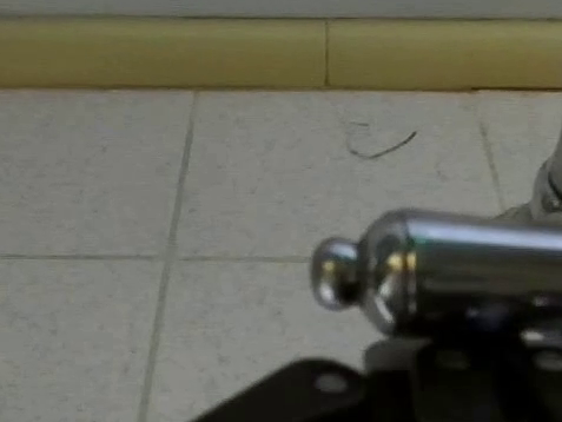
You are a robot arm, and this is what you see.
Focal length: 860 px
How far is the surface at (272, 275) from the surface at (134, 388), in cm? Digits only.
5.7
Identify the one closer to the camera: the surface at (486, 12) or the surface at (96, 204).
surface at (96, 204)
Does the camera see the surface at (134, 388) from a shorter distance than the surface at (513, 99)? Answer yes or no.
yes
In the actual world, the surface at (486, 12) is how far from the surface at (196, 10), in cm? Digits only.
11.4
